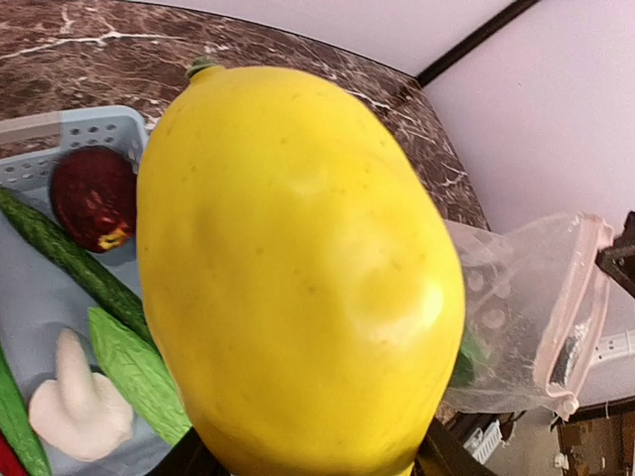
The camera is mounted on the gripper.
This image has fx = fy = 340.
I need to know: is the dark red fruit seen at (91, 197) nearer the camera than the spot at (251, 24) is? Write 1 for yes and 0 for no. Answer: 1
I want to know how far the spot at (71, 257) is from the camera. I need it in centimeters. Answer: 21.3
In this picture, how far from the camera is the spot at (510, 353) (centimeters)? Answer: 20.7
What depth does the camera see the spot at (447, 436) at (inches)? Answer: 2.9
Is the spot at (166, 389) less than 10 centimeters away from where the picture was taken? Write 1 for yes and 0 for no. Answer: 0
